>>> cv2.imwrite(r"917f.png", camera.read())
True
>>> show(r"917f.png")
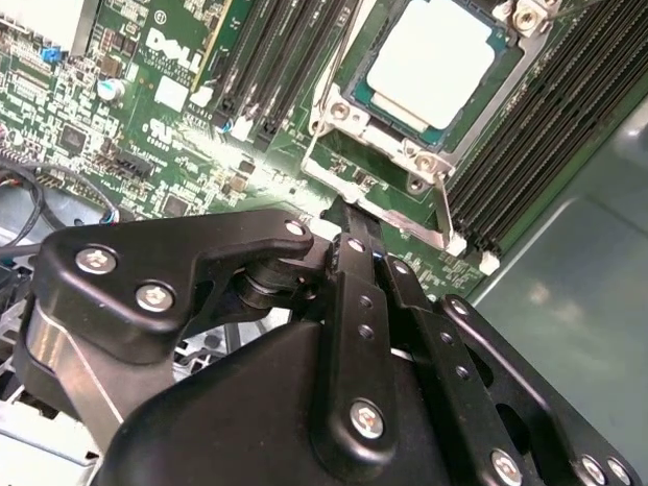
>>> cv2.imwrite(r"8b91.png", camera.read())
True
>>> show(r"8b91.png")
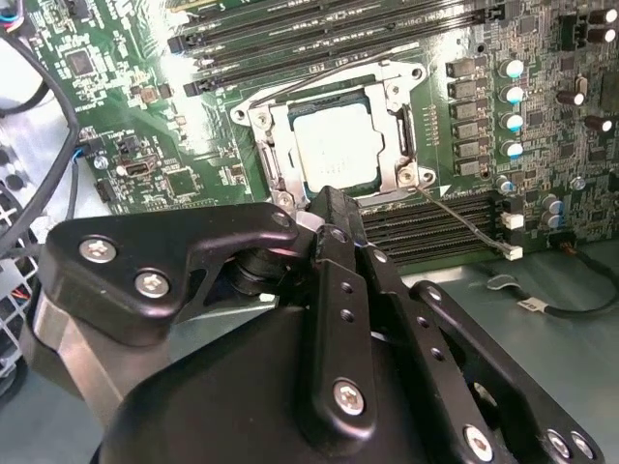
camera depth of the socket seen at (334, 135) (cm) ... 20
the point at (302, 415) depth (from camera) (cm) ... 6
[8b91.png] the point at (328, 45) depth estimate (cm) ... 19
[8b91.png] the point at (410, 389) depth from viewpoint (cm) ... 8
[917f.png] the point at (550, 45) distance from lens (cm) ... 18
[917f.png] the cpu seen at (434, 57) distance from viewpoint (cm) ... 17
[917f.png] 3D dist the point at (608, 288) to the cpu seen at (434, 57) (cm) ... 12
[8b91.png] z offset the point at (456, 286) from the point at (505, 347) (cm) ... 5
